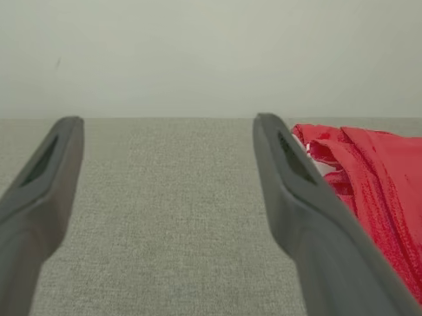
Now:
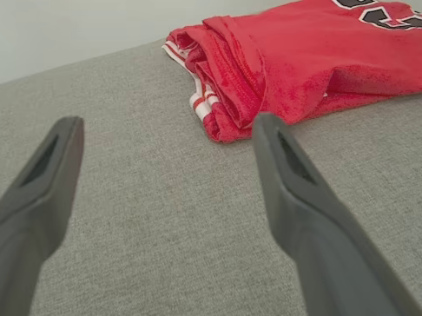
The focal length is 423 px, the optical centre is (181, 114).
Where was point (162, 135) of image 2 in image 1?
[279, 271]
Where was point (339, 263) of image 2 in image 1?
on the gripper
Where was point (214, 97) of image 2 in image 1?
hidden
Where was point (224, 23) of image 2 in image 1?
[370, 142]
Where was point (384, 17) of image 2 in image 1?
out of view
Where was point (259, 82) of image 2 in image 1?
out of view
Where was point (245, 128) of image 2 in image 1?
hidden
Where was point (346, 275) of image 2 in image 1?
on the gripper
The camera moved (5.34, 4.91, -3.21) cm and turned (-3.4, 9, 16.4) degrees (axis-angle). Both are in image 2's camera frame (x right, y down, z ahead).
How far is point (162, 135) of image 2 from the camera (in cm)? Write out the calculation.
Match in image 1: (279, 271)
Lens distortion: small
Without the rotation = (279, 271) rotated by (3.4, -9, -16.4) degrees = (245, 216)
Parallax in x = 245 - 162 = 83 px
Pixels from centre = 245 - 181 = 64 px
Depth = (focal length * move right - pixels from centre * move ahead) / parallax = (423 * 5.34 - 64 * (-3.21)) / 83 = (2258.82 - (-205.44)) / 83 = 2464.26 / 83 = 29.7 cm
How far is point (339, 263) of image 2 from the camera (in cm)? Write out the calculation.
Match in image 1: it moves with the camera, so can't triangulate
Estimated depth ≈ 7.1 cm
